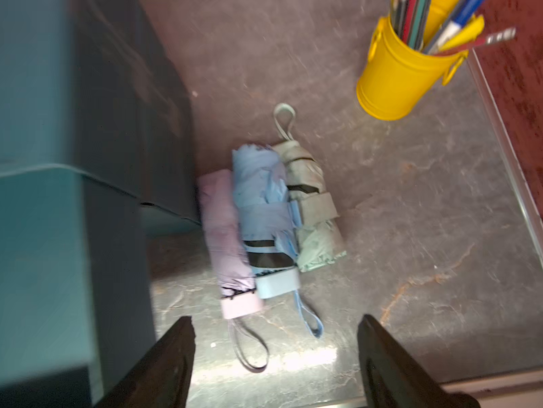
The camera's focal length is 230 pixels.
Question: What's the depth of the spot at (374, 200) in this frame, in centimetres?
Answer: 33.0 centimetres

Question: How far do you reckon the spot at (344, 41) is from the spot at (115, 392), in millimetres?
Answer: 475 millimetres

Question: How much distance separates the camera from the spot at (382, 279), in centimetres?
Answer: 30.9 centimetres

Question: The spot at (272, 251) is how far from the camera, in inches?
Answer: 10.5 inches

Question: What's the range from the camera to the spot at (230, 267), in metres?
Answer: 0.284 metres

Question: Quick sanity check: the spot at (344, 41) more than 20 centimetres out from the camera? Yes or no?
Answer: yes

